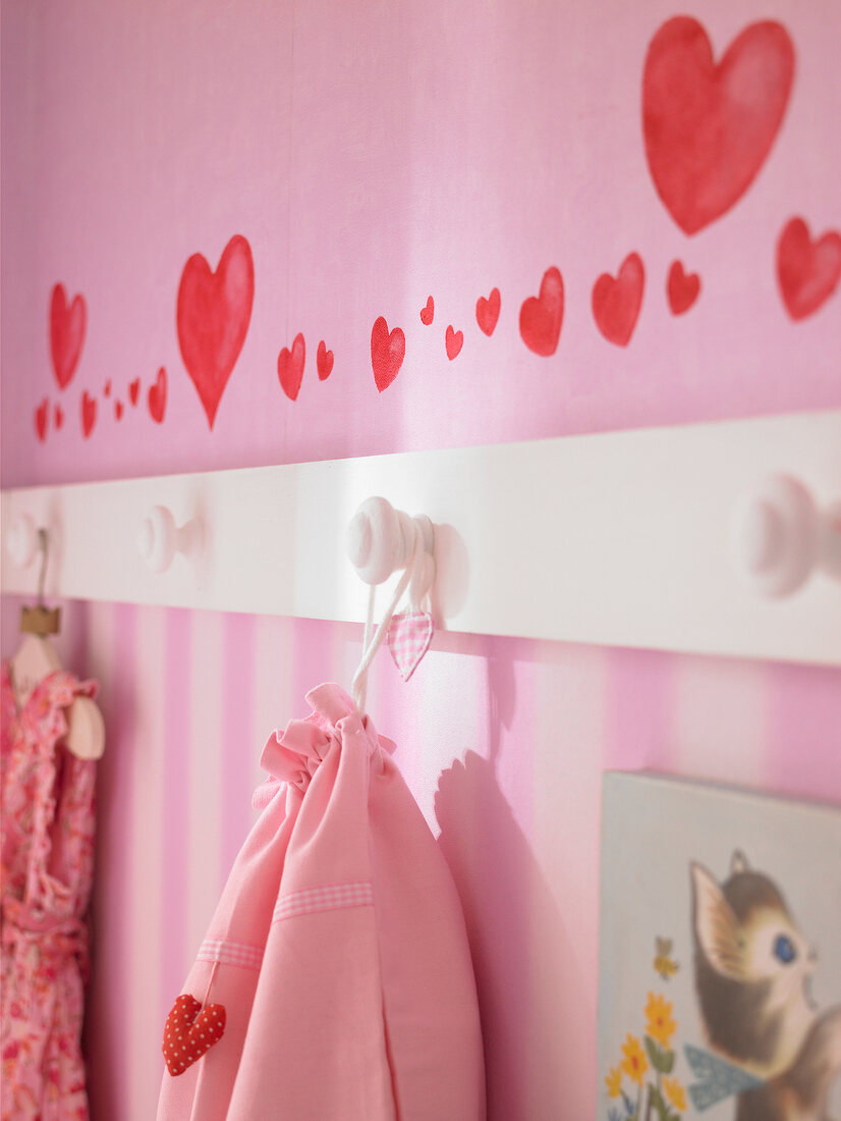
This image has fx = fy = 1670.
- Find the distance between the drawstring bag at (328, 952) and the camera. (in inches) Roughly is fine. Answer in a sentence.
- The camera is separated from the drawstring bag at (328, 952) by 31 inches.
- Where along the depth axis is the wooden hanger at (47, 663), counting from the camera? (in inches) Roughly is fine. Answer in a sentence.
- The distance from the camera to the wooden hanger at (47, 663) is 47 inches.
- From where this photo was taken, how far away is the white cord loop at (384, 623)? (in inches) Roughly is fine. Answer in a sentence.
- Seen from the camera, the white cord loop at (384, 623) lies at a depth of 33 inches.
- If you measured straight from the fabric heart ornament at (190, 1032) to the wooden hanger at (47, 663) with a ruler, what would you get? (in inches) Roughly is fine. Answer in a sentence.
- The distance from the fabric heart ornament at (190, 1032) to the wooden hanger at (47, 663) is 17 inches.
- What's the spatial distance between the white cord loop at (384, 623) and the drawstring bag at (328, 952)? (in inches) Roughly is fine. Answer in a sentence.
- The drawstring bag at (328, 952) lies at a distance from the white cord loop at (384, 623) of about 6 inches.
- Distance from camera to the fabric heart ornament at (190, 1032): does it exceed 15 inches?
- Yep
